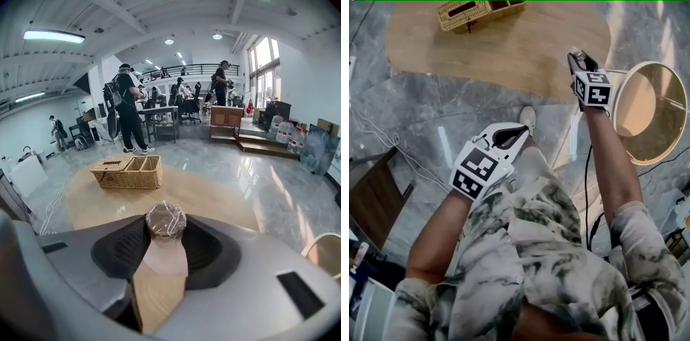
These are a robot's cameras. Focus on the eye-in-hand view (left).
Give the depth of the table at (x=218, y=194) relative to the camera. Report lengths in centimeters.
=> The camera is 36.3 centimeters from the table at (x=218, y=194).
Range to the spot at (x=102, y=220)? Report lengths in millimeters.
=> 291 millimeters, roughly.
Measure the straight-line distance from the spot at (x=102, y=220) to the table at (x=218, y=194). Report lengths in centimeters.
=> Somewhere around 43.8 centimeters.
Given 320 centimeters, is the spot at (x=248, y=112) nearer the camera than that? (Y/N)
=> N
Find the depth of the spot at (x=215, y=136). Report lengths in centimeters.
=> Its depth is about 216.8 centimeters.
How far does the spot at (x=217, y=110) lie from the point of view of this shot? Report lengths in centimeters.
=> I'd say 169.3 centimeters.
